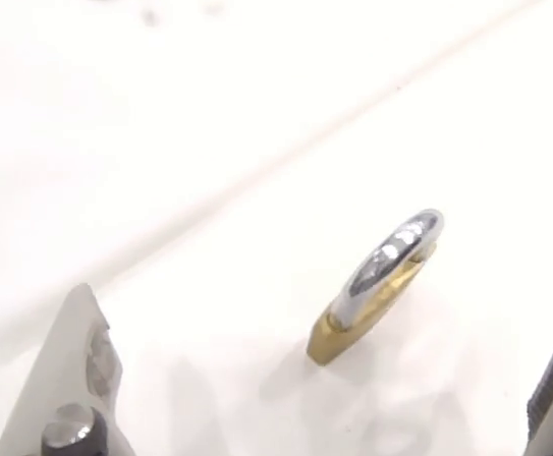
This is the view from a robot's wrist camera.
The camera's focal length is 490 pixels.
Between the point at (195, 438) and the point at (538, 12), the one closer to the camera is the point at (195, 438).
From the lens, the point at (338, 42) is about 22 centimeters away.
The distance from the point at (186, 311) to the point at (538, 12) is 22 centimeters.
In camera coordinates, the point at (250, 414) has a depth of 15 centimeters.
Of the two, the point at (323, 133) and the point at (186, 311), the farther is the point at (323, 133).
